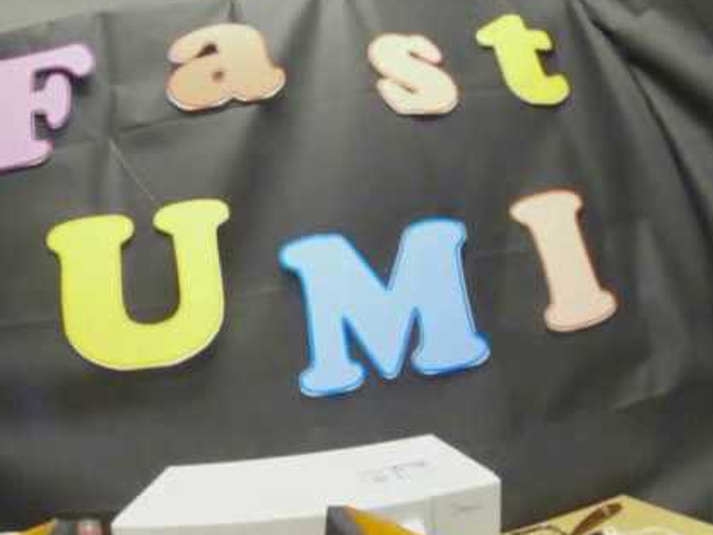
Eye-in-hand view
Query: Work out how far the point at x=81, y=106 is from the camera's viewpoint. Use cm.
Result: about 105.6 cm
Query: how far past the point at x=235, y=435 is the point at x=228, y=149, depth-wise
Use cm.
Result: about 16.4 cm
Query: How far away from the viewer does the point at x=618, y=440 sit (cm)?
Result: about 100.4 cm
